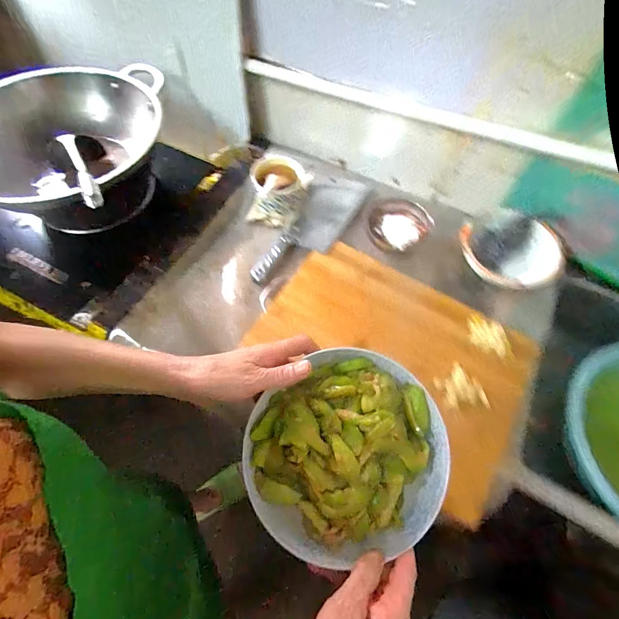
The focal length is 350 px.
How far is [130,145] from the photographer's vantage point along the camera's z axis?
0.672 metres

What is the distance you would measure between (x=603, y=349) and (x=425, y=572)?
32.97 inches

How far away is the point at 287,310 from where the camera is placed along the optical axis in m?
0.557

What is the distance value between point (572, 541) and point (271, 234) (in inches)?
40.65

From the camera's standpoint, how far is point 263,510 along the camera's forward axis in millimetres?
313

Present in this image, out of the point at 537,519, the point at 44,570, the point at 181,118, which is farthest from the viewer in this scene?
the point at 537,519

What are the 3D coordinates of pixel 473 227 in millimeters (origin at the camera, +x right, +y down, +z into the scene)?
(276, -138, 584)

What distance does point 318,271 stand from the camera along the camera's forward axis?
22.56 inches

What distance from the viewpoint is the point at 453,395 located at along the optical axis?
47.7cm

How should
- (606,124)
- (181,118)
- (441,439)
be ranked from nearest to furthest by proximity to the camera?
(441,439) < (606,124) < (181,118)

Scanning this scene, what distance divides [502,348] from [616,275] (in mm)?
270

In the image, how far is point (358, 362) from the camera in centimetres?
34.8

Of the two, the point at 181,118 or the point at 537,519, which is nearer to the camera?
the point at 181,118

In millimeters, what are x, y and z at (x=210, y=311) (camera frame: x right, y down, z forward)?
(-159, 3, 555)

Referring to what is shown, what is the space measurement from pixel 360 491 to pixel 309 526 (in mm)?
59

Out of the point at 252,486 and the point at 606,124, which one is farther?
the point at 606,124

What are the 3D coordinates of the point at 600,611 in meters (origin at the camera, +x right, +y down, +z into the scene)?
(0.625, 0.649, 0.745)

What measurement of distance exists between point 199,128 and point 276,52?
21.9 centimetres

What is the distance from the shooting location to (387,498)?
0.314 metres

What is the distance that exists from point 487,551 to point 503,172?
99.1 centimetres

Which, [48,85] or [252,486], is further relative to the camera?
[48,85]

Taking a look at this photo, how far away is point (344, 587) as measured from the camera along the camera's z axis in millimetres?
277

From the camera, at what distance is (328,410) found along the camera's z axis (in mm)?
336
